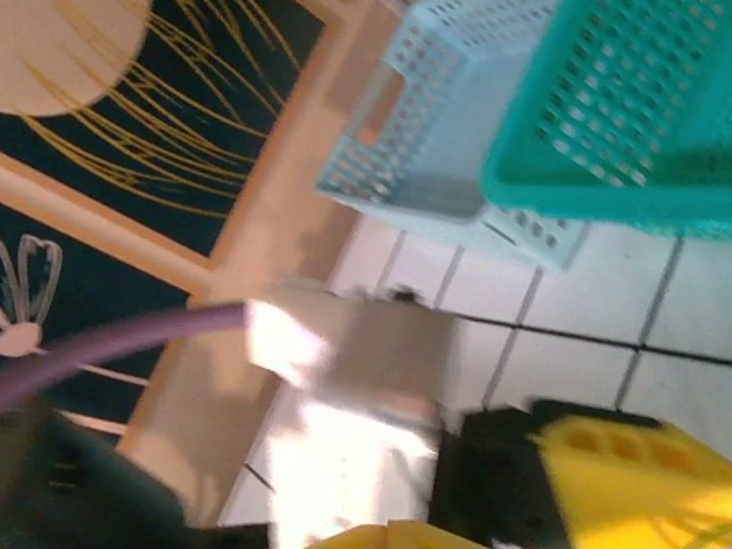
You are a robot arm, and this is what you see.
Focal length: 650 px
The photo places the point at (538, 259) at a depth of 424mm.
Seen from the camera, the point at (78, 195) lies at a depth of 662mm.
Out of the point at (673, 548) and the point at (726, 381), closest to the camera is the point at (673, 548).
The point at (162, 55) is at a depth of 696mm.
The distance from the camera to the point at (493, 198) comes out to 345mm.
The distance separating the point at (538, 259) and the point at (78, 195) is roughly 472mm.
The range from the camera to the point at (724, 323) is 321mm.
